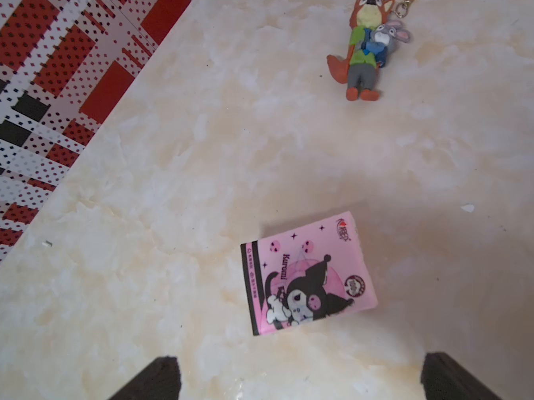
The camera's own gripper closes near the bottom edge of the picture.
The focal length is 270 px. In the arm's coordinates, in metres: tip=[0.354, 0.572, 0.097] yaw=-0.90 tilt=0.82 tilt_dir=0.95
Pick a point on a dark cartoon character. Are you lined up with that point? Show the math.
Dark cartoon character: pixel (307, 303)
Going straight down, the gripper lands at: (332, 353)
Offset right in the image ≈ -0.008 m
Offset up in the image ≈ 0.027 m
Image right, in the arm's axes = (cos(yaw), sin(yaw)) = (cos(-0.90), sin(-0.90)) = (0.622, -0.783)
Image up, in the arm's axes = (-sin(yaw), cos(yaw)) = (0.783, 0.622)
Move = offset right × image right + offset up × image up = -0.008 × (0.622, -0.783) + 0.027 × (0.783, 0.622) = (0.016, 0.023) m
Target = tip + move = (0.354, 0.572) + (0.016, 0.023) = (0.370, 0.595) m
Distance to move = √(0.016² + 0.023²) = 0.028 m
Lined up (within 0.02 m)? 0.028 ≥ 0.02, so no
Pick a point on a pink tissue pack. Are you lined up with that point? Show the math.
Pink tissue pack: pixel (304, 267)
Going straight down, the gripper lands at: (332, 353)
Offset right in the image ≈ -0.010 m
Offset up in the image ≈ 0.046 m
Image right, in the arm's axes = (cos(yaw), sin(yaw)) = (cos(-0.90), sin(-0.90)) = (0.622, -0.783)
Image up, in the arm's axes = (-sin(yaw), cos(yaw)) = (0.783, 0.622)
Move = offset right × image right + offset up × image up = -0.010 × (0.622, -0.783) + 0.046 × (0.783, 0.622) = (0.030, 0.036) m
Target = tip + move = (0.354, 0.572) + (0.030, 0.036) = (0.384, 0.608) m
Distance to move = √(0.030² + 0.036²) = 0.047 m
Lined up (within 0.02 m)? 0.047 ≥ 0.02, so no
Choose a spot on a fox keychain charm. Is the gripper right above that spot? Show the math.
Fox keychain charm: pixel (378, 32)
Going straight down, the gripper lands at: (332, 353)
Offset right in the image ≈ 0.045 m
Offset up in the image ≈ 0.204 m
Image right, in the arm's axes = (cos(yaw), sin(yaw)) = (cos(-0.90), sin(-0.90)) = (0.622, -0.783)
Image up, in the arm's axes = (-sin(yaw), cos(yaw)) = (0.783, 0.622)
Move = offset right × image right + offset up × image up = 0.045 × (0.622, -0.783) + 0.204 × (0.783, 0.622) = (0.188, 0.092) m
Target = tip + move = (0.354, 0.572) + (0.188, 0.092) = (0.542, 0.664) m
Distance to move = √(0.188² + 0.092²) = 0.209 m
Lined up (within 0.02 m)? 0.209 ≥ 0.02, so no
